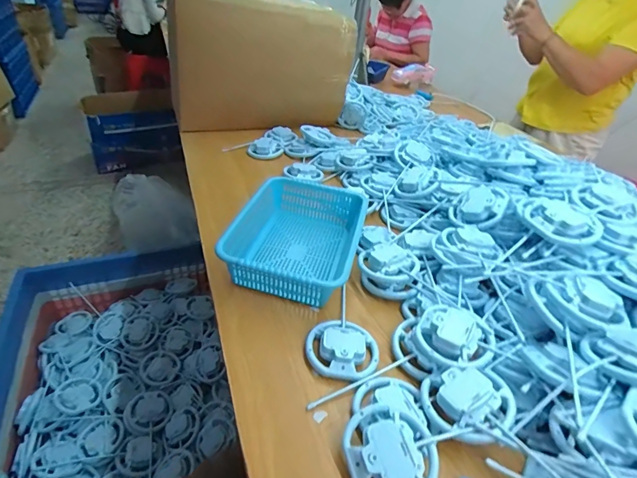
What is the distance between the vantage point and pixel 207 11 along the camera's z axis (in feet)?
3.554

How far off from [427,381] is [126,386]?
82.8 cm

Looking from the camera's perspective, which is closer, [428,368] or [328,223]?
[428,368]

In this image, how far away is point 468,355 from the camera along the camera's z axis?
19.95 inches

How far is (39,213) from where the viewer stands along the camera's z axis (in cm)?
192.2

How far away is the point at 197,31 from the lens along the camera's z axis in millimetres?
1120

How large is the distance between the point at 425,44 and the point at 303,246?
230.4cm

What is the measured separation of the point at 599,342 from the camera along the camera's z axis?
0.484 m

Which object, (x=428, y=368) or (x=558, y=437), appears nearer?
(x=558, y=437)

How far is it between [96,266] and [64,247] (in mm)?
1011

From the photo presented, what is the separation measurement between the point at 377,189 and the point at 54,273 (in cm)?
99.4

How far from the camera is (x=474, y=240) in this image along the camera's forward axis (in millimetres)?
664

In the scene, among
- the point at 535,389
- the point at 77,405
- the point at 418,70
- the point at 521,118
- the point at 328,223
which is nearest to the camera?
the point at 535,389

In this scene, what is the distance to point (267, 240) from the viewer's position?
0.756 m

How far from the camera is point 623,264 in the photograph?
559mm

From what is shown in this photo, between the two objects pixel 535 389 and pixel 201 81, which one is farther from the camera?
pixel 201 81

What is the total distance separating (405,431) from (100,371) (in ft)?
2.936

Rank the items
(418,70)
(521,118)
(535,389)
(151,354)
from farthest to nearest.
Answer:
(418,70) > (521,118) > (151,354) > (535,389)

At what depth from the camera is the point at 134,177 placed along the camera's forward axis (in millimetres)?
1738

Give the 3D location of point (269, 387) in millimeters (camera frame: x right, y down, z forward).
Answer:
(-68, 202, 501)

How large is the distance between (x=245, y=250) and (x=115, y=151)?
222.6cm

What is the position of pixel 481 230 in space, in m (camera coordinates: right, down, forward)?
(0.292, -0.016, 0.696)

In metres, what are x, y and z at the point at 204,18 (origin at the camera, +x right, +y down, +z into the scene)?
(-0.345, -0.662, 1.092)
